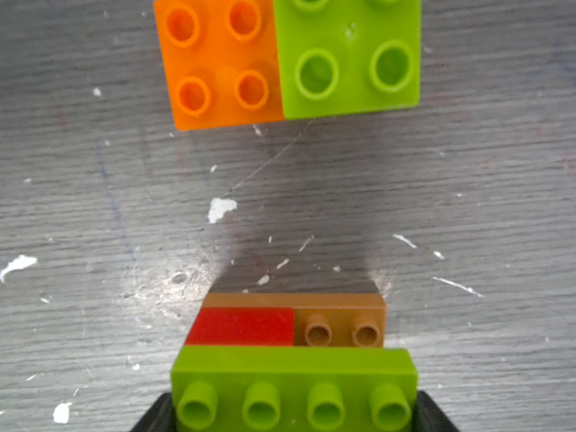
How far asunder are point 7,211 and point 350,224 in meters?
0.113

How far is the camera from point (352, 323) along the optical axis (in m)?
0.107

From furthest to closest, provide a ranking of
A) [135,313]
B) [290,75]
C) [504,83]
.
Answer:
[135,313] > [504,83] > [290,75]

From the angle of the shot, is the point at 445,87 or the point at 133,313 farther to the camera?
the point at 133,313

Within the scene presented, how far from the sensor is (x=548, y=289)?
112mm

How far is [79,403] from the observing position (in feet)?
0.434

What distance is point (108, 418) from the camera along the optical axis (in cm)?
13.4

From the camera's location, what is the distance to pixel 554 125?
9.8cm

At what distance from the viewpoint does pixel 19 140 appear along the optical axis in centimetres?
10.6

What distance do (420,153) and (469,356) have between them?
0.249 ft

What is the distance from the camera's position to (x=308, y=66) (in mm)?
68

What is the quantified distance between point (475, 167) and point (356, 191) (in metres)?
0.039

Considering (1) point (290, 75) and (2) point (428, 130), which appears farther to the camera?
(2) point (428, 130)

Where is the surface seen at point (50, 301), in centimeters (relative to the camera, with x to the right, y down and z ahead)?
(-8.5, 2.9, 12.1)

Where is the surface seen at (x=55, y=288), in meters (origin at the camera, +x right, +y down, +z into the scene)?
(-0.082, 0.024, 0.119)

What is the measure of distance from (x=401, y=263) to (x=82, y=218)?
109mm

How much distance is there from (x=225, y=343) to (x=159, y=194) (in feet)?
0.163

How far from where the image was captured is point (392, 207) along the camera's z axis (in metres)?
0.106

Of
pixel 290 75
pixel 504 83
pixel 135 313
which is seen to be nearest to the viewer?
pixel 290 75

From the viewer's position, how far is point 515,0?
0.294 feet

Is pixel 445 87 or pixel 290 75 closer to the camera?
pixel 290 75

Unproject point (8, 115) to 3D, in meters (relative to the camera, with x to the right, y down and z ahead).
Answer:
(-0.085, -0.029, 0.104)
